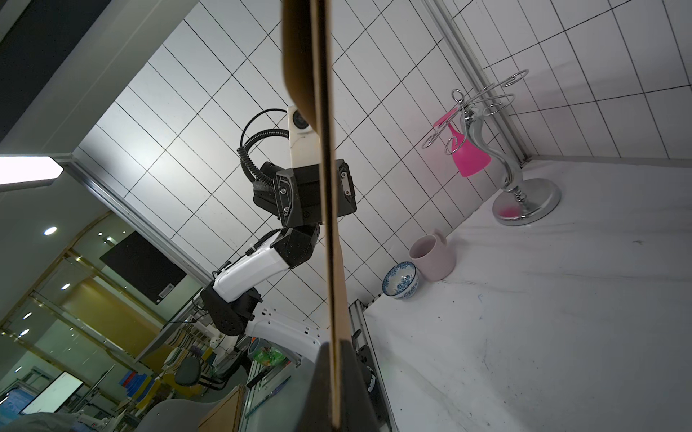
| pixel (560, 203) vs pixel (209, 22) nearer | pixel (560, 203) |
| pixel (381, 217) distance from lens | 84.0cm |
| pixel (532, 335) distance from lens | 43.5cm |
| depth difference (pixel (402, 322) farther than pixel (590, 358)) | 32.2cm |
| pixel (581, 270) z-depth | 45.2cm |
